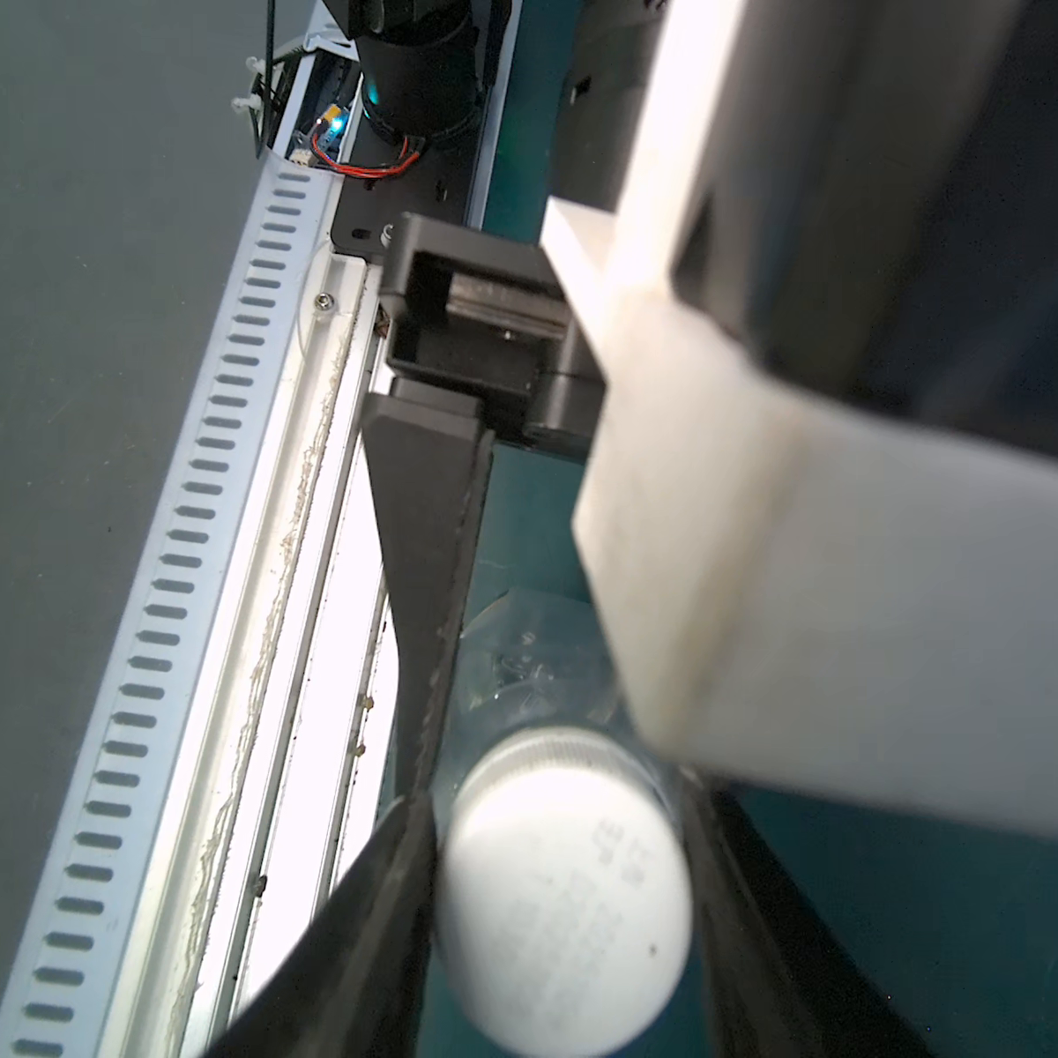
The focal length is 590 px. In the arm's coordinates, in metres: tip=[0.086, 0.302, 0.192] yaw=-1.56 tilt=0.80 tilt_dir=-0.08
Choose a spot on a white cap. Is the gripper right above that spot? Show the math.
White cap: pixel (560, 890)
Spot straight below the gripper: (550, 834)
Gap right in the picture ≈ 0.000 m
Gap up in the picture ≈ -0.006 m
Picture right, in the arm's axes = (cos(yaw), sin(yaw)) = (cos(-1.56), sin(-1.56)) = (0.011, -1.000)
Picture up, in the arm's axes = (-sin(yaw), cos(yaw)) = (1.000, 0.011)
Move = gap right × picture right + gap up × picture up = 0.000 × (0.011, -1.000) + (-0.006) × (1.000, 0.011) = (-0.006, 0.000) m
New position = tip + move = (0.086, 0.302) + (-0.006, 0.000) = (0.080, 0.302) m
Distance to move = √((-0.006)² + 0.000²) = 0.006 m
Lined up (within 0.02 m)? 0.006 < 0.02, so yes
